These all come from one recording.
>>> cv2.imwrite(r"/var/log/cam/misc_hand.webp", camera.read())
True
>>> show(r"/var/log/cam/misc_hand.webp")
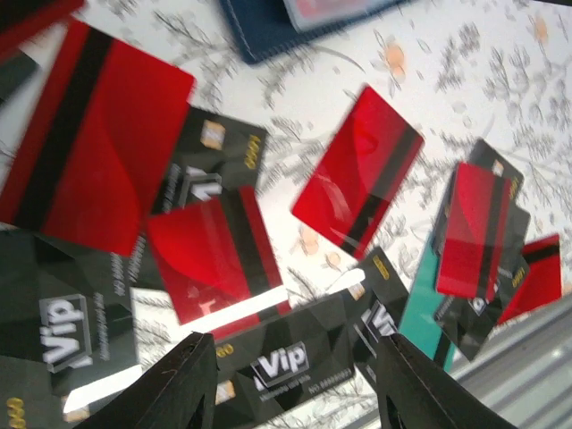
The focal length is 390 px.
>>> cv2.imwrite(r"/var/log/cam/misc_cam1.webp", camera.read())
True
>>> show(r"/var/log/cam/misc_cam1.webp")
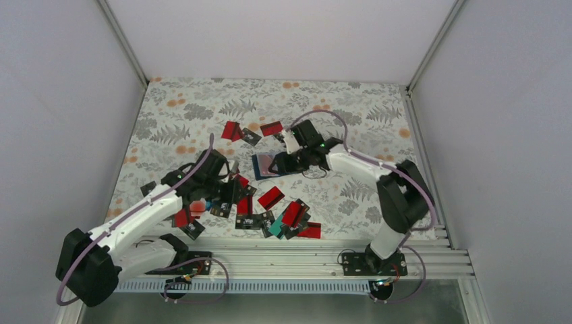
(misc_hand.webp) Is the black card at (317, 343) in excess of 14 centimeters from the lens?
Yes.

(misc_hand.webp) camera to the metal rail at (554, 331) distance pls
Close to 30.2 centimeters.

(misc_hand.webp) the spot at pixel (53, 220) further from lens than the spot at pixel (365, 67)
No.

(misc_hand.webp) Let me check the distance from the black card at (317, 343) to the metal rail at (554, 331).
21.8 centimeters

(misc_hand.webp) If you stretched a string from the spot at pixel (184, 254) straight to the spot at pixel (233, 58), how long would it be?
Just about 9.5 centimeters.

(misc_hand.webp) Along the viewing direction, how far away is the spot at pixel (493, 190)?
I'd estimate 26.0 centimeters.

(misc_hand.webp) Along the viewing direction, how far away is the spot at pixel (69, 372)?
16.2 centimeters from the camera.

